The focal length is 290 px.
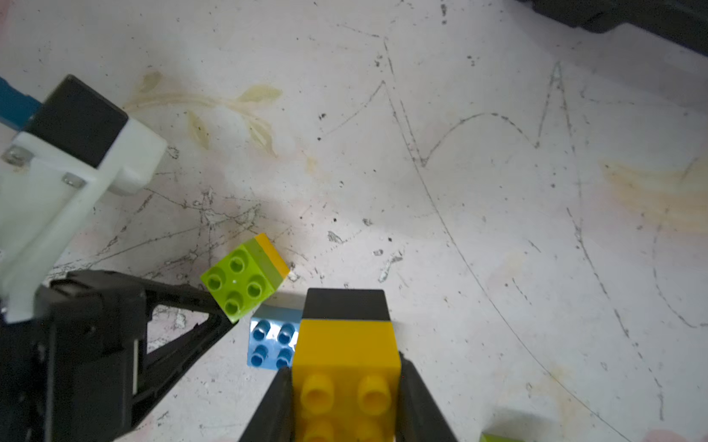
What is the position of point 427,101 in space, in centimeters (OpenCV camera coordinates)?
(4.6, -7.1, 18.6)

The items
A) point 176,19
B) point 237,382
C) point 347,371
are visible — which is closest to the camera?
point 347,371

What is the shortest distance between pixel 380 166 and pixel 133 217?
0.569 feet

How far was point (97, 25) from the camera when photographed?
0.586 ft

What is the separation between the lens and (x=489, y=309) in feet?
0.658

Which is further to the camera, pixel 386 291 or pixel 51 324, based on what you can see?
pixel 386 291

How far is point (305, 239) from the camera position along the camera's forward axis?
0.638 ft

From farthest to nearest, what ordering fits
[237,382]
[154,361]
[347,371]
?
1. [237,382]
2. [154,361]
3. [347,371]

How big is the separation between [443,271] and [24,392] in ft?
0.671

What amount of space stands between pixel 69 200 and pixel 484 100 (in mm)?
222

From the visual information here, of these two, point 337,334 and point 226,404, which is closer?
point 337,334

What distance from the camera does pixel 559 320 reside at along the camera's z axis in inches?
7.94

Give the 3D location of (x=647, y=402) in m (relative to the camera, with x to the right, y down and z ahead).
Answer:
(0.201, 0.116, 0.208)

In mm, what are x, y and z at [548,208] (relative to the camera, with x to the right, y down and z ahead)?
(126, -8, 194)

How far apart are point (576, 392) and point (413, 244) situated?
149mm

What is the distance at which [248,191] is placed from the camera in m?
0.191

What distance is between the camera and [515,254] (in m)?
0.197

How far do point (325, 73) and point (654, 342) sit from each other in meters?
0.275

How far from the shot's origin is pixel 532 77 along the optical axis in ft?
0.607

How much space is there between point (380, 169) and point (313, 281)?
0.084 meters

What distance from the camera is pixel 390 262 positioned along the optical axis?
0.645 feet

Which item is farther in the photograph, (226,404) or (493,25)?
(226,404)

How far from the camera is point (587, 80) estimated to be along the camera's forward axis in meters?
0.185
